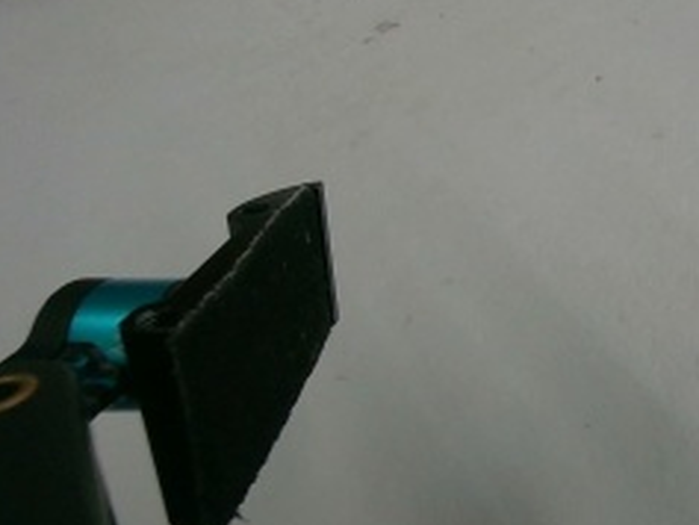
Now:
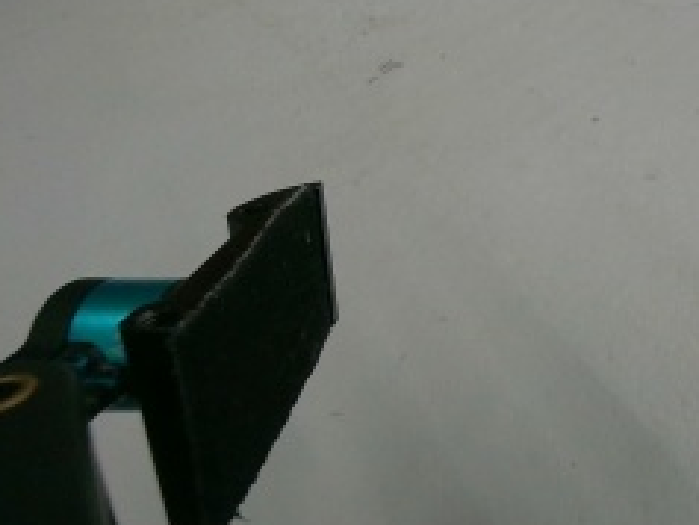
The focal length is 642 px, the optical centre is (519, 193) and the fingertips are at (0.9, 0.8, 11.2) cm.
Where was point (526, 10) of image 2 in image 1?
out of view
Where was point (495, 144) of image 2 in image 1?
[496, 104]
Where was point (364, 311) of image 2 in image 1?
[365, 272]
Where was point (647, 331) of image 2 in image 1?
[657, 290]
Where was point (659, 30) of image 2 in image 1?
out of view
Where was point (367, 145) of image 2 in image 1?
[364, 107]
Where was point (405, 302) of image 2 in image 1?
[408, 264]
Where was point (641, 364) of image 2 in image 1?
[652, 323]
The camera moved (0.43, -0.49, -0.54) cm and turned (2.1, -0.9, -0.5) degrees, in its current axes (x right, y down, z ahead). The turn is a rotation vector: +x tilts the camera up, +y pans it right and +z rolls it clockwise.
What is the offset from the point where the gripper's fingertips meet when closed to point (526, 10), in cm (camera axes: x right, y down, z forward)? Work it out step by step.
In image 1: out of view, so can't triangulate
Estimated depth ≈ 27.1 cm
Right of the camera = (x - centre x) * depth / focal length = (526 - 519) * 27.1 / 642 = 0.3 cm
Down from the camera = (y - centre y) * depth / focal length = (10 - 193) * 27.1 / 642 = -7.7 cm
From the fingertips = (right, down, depth) - fingertips = (0.3, -7.7, 27.1) - (0.9, 0.8, 11.2) = (-0.6, -8.5, 15.9) cm
Between the fingers? no
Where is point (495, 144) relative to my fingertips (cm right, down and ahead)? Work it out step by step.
In image 1: (496, 104)
Lens distortion: small
Corrected for the turn = (496, 104) rotated by (-2.1, 0.9, 0.5) degrees = (507, 128)
Disparity in y = 128 - 144 = -16 px
Pixels from centre = 128 - 193 = -65 px
Depth = (focal length * move down - pixels from centre * move ahead) / disparity = (642 * (-0.49) - (-65) * (-0.54)) / (-16) = (-314.58 - 35.1) / (-16) = -349.68 / (-16) = 21.9 cm
Right of the camera = (x - centre x) * depth / focal length = (495 - 519) * 21.9 / 642 = -0.8 cm
Down from the camera = (y - centre y) * depth / focal length = (144 - 193) * 21.9 / 642 = -1.7 cm
From the fingertips = (right, down, depth) - fingertips = (-0.8, -1.7, 21.9) - (0.9, 0.8, 11.2) = (-1.7, -2.5, 10.7) cm
Between the fingers? no
